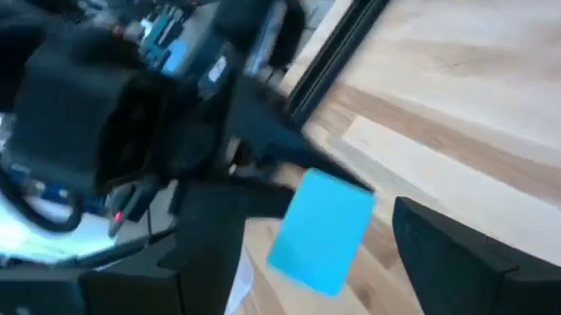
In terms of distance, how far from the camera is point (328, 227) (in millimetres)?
130

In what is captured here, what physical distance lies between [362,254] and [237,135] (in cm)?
25.0

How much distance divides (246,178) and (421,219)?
0.098 meters

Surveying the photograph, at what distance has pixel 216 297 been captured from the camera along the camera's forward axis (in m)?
0.080

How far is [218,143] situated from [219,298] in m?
0.094

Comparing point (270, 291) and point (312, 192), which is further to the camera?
point (270, 291)

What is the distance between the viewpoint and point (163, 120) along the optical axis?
15.6 centimetres

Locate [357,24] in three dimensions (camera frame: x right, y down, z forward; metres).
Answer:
(0.133, -0.229, 0.524)

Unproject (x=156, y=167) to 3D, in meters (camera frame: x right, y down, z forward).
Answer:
(-0.063, 0.005, 0.158)

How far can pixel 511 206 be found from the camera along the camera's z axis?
248 mm

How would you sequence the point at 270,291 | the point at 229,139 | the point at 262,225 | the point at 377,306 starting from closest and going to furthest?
1. the point at 229,139
2. the point at 377,306
3. the point at 270,291
4. the point at 262,225

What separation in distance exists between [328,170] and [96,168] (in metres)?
0.096

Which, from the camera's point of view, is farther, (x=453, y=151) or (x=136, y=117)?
(x=453, y=151)

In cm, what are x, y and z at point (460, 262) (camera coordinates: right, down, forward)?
(4.2, 2.4, 6.9)

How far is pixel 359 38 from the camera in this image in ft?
1.705

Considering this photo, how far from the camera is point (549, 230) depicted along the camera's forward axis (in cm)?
22.3

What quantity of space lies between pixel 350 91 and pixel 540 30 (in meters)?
0.240

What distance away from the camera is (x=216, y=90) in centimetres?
16.3

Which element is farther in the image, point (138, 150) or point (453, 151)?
point (453, 151)

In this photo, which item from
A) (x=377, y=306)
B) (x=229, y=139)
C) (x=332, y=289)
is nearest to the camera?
(x=332, y=289)

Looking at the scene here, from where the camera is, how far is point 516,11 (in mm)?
324

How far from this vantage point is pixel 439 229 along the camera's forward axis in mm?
78

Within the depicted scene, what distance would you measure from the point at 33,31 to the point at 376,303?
0.330 metres
